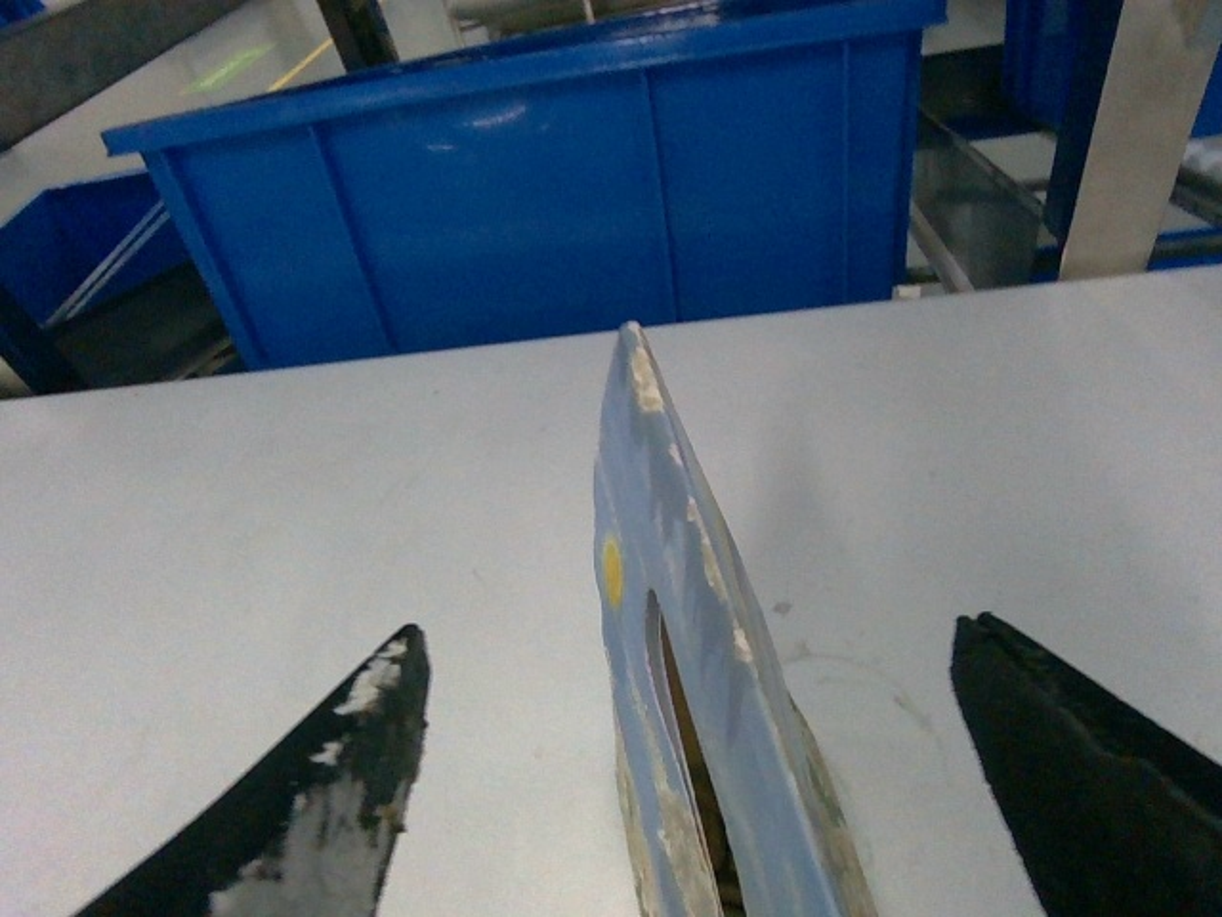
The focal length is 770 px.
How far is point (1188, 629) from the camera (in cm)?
23.4
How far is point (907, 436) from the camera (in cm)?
31.3
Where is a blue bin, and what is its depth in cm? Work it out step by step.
Position in the image: (575, 182)
Endpoints: (174, 221), (915, 137)
Span in pixels = sqrt((915 - 174)^2 + (221 - 137)^2) = 746 px
Physical span ≈ 43.9 cm
Distance from the camera = focal length * physical span / span in pixels = 770 * 43.9 / 746 = 45.3 cm
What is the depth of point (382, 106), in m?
0.410
